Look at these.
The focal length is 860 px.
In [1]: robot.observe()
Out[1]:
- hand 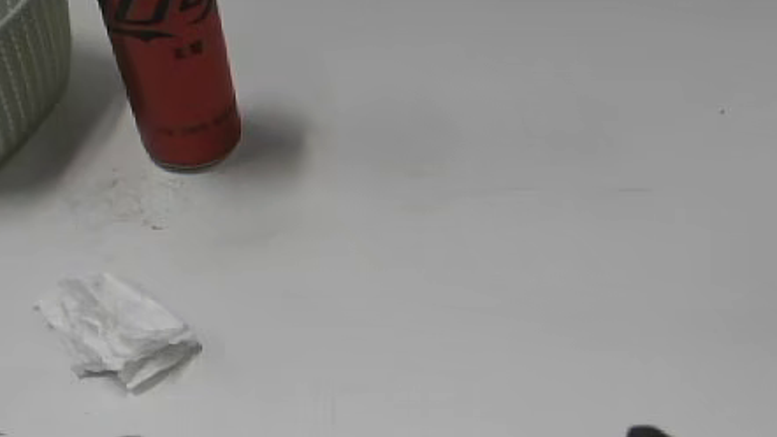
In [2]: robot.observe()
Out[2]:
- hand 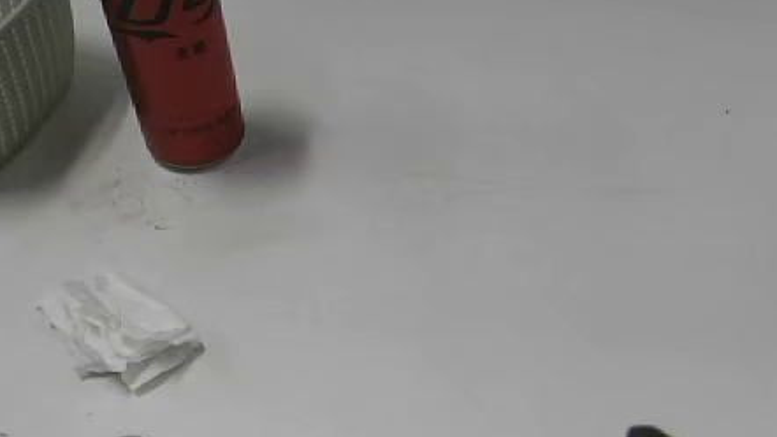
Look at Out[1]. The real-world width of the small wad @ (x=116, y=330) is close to 4.4 cm.
